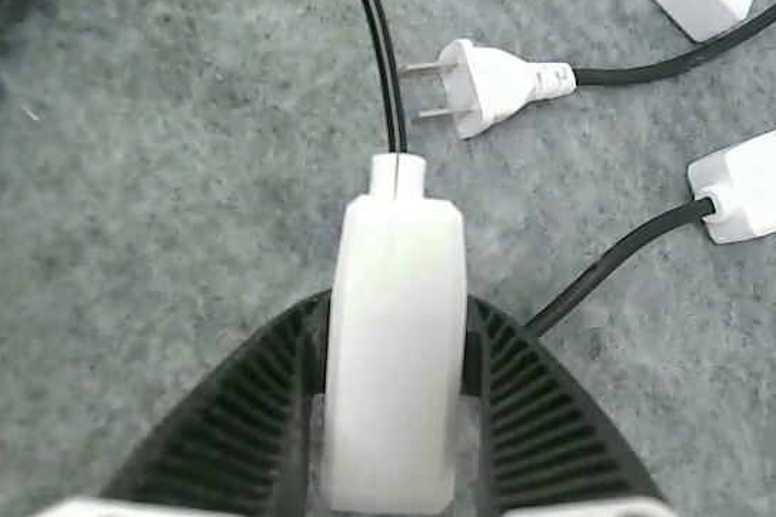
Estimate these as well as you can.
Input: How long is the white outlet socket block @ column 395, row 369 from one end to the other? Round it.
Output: 6 cm.
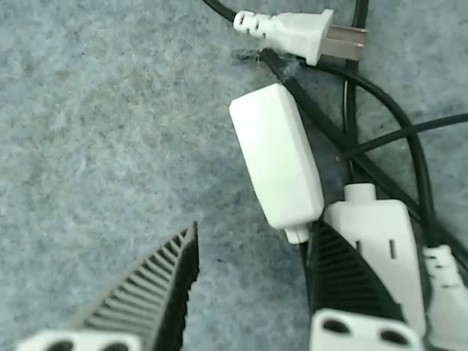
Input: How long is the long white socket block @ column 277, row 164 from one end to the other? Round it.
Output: 6 cm.
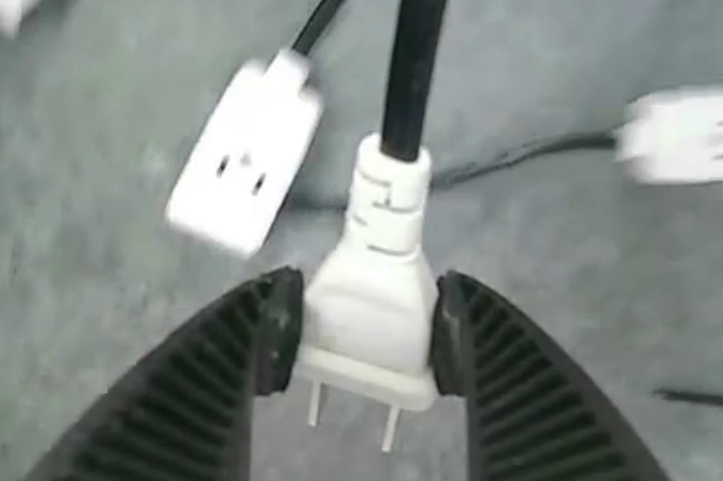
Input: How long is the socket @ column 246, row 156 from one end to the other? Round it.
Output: 6 cm.
